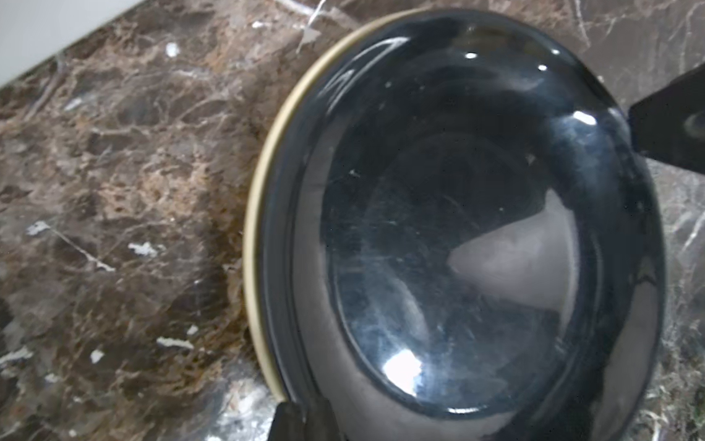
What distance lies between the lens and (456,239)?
0.14 metres

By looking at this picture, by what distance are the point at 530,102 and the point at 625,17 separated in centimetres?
10.0

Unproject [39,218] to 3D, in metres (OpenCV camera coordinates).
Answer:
(-0.085, 0.000, 0.104)

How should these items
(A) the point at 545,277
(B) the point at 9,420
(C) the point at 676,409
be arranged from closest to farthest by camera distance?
(B) the point at 9,420, (A) the point at 545,277, (C) the point at 676,409

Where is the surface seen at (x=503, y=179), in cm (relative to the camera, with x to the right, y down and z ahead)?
(5.2, -1.4, 15.3)

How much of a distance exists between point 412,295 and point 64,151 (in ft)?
0.36

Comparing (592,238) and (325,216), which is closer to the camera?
(325,216)

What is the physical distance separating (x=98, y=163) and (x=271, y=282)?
59 millimetres

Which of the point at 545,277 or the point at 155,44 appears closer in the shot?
the point at 155,44

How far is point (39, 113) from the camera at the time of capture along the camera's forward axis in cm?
10.3

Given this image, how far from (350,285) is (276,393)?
3.4 centimetres

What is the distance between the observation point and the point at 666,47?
0.22m

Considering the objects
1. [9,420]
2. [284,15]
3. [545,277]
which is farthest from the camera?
[545,277]

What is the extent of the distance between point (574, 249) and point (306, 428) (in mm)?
121

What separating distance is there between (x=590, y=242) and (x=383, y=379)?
92mm

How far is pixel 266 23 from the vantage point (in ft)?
0.43

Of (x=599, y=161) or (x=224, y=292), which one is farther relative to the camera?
(x=599, y=161)

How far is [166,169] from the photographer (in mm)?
118

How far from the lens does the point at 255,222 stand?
10.9 centimetres

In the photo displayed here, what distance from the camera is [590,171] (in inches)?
6.43

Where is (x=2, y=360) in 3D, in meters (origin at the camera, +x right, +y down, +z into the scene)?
(-0.091, 0.034, 0.100)

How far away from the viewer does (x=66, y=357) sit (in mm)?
107

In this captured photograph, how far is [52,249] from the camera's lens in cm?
10.5
